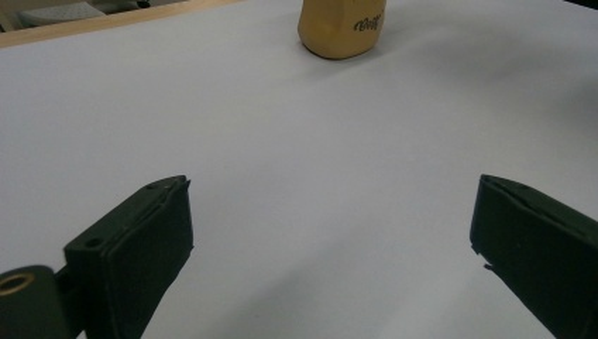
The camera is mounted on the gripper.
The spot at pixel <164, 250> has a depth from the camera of 0.074 metres.
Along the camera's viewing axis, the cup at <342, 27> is 0.274 metres out.
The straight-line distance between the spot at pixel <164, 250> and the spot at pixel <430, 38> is 0.371 metres.
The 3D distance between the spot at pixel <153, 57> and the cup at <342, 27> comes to 0.177 metres.
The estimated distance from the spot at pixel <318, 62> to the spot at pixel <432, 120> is 0.120 metres.
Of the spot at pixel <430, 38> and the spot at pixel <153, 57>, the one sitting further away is the spot at pixel <430, 38>.
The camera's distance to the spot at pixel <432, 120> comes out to 0.241 metres.
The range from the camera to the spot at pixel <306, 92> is 0.258 metres.
